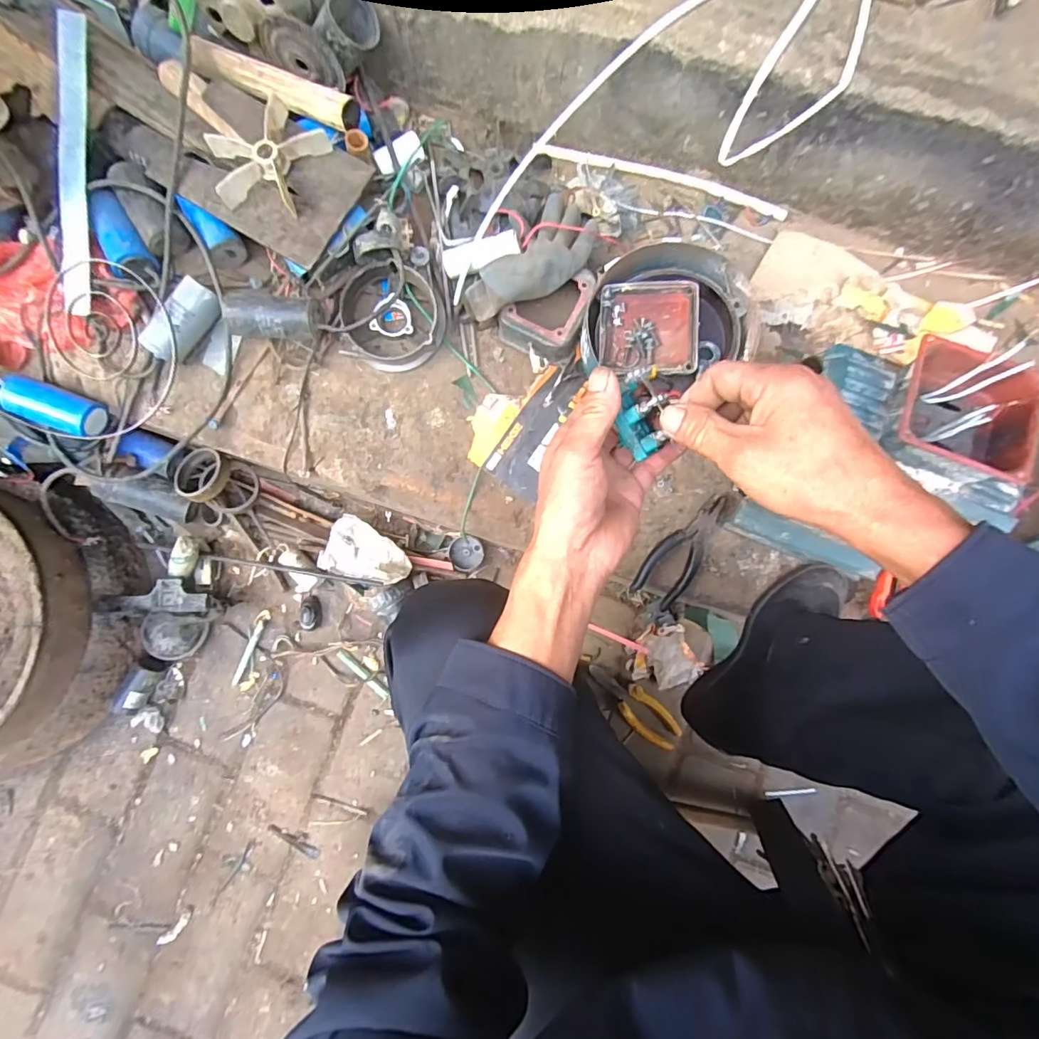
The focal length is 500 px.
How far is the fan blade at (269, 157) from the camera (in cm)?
58.2
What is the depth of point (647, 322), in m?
0.571
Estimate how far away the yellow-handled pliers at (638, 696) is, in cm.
76.5
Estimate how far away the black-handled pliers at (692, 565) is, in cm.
63.1
